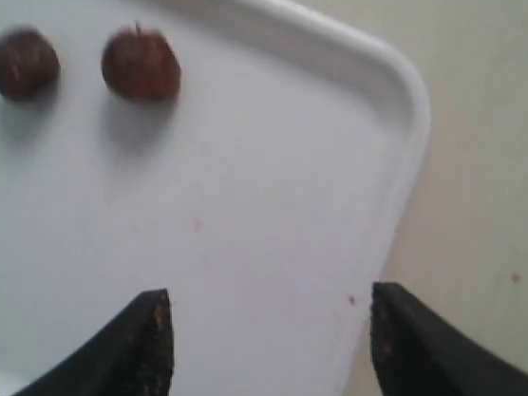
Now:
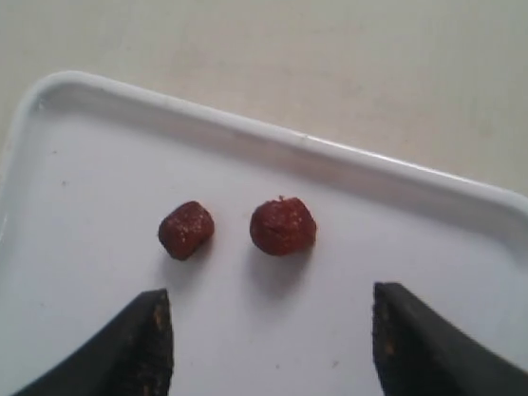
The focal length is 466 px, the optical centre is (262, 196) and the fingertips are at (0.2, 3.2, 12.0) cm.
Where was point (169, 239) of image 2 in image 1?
out of view
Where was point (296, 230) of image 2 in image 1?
[158, 70]
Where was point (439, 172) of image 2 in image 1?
[312, 15]
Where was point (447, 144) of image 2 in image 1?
out of view
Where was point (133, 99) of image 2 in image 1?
out of view
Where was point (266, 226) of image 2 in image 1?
[121, 63]
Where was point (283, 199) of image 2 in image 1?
[141, 31]
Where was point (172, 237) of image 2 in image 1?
[1, 71]
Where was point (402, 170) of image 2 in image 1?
[274, 10]
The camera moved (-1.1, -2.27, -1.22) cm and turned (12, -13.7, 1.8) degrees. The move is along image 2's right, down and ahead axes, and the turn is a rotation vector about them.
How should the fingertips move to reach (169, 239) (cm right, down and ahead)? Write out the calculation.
In image 1: out of view, so can't triangulate
Estimated depth ≈ 20.2 cm
Right of the camera = (x - centre x) · depth / focal length = (169 - 262) · 20.2 / 466 = -4.0 cm
Down from the camera = (y - centre y) · depth / focal length = (239 - 196) · 20.2 / 466 = 1.9 cm
Offset = (right, down, depth) - fingertips = (-4.0, 1.9, 20.2) - (0.2, 3.2, 12.0) = (-4.2, -1.3, 8.2) cm
Is that point where the fingertips would close? no
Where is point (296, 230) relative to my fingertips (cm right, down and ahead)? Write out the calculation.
In image 1: (158, 70)
Lens distortion: small
Corrected for the turn = (158, 70) rotated by (-12, 13.7, -1.8) degrees = (271, 174)
Shift in y = 174 - 230 = -56 px
Pixels from centre = 174 - 196 = -22 px
Depth = (focal length · move down - pixels from centre · move ahead) / shift = (466 · (-2.27) - (-22) · (-1.22)) / (-56) = (-1057.82 - 26.84) / (-56) = -1084.66 / (-56) = 19.4 cm
Right of the camera = (x - centre x) · depth / focal length = (296 - 262) · 19.4 / 466 = 1.4 cm
Down from the camera = (y - centre y) · depth / focal length = (230 - 196) · 19.4 / 466 = 1.4 cm
Offset = (right, down, depth) - fingertips = (1.4, 1.4, 19.4) - (0.2, 3.2, 12.0) = (1.2, -1.8, 7.4) cm
Is that point where the fingertips would close? no
